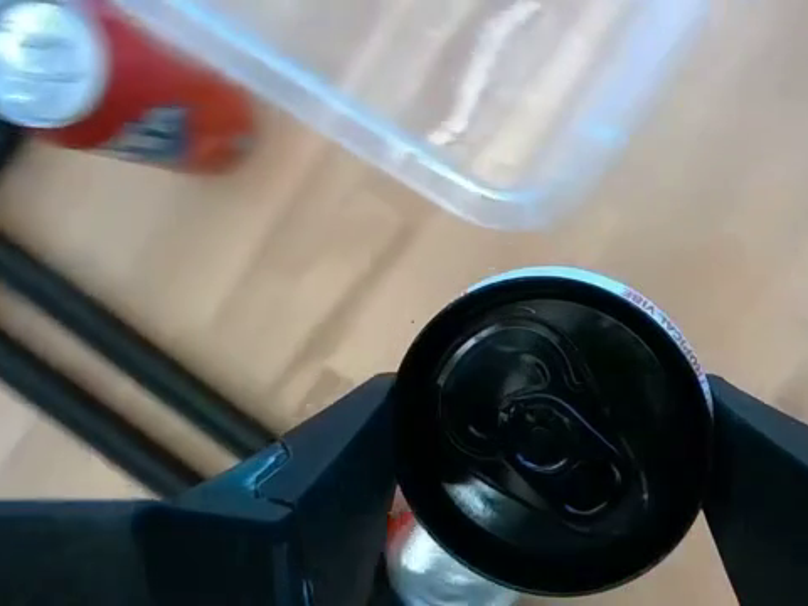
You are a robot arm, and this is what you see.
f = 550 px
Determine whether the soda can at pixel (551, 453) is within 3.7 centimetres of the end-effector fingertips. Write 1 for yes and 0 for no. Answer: 1
